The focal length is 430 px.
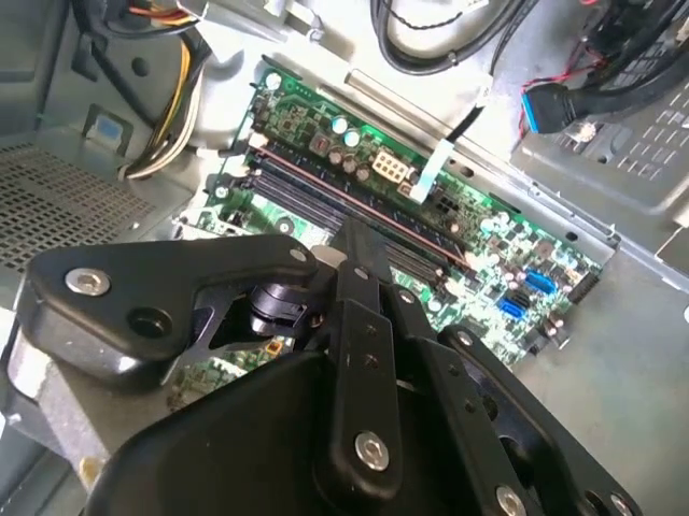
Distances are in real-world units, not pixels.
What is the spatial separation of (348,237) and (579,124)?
124 mm

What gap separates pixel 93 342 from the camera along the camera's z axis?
0.204ft

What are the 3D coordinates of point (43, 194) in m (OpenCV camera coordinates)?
(-0.135, -0.029, 0.190)

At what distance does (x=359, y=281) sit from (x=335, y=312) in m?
0.020

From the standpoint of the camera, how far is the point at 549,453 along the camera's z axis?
86 millimetres

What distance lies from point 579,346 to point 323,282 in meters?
0.221

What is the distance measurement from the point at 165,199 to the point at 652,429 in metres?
0.280

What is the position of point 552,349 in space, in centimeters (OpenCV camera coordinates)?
(14.1, 6.3, 28.5)

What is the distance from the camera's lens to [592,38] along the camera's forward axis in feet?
0.670

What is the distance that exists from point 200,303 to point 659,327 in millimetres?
243

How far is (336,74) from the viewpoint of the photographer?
0.236 metres

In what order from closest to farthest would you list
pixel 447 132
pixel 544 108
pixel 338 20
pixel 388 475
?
pixel 388 475, pixel 544 108, pixel 338 20, pixel 447 132

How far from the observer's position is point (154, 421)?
0.064 metres

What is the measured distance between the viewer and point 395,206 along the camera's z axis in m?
0.252

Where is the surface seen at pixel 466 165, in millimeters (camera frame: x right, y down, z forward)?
(75, -56, 258)

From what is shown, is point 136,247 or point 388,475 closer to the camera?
point 388,475

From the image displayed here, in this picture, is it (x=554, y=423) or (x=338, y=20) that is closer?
(x=554, y=423)

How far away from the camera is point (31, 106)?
9.42 inches

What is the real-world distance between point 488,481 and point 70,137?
0.918 feet

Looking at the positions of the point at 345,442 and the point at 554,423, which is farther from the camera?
the point at 554,423

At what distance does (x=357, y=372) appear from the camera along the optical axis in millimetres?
77

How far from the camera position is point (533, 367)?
0.961 feet

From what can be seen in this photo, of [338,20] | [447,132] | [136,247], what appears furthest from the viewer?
[447,132]
